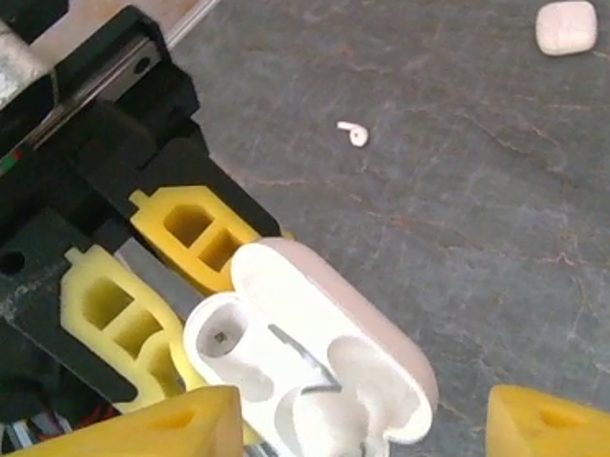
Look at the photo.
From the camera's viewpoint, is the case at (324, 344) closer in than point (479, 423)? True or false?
True

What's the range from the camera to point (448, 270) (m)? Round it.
0.46 meters

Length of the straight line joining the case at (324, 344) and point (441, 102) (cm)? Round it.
39 centimeters

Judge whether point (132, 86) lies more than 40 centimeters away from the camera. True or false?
False

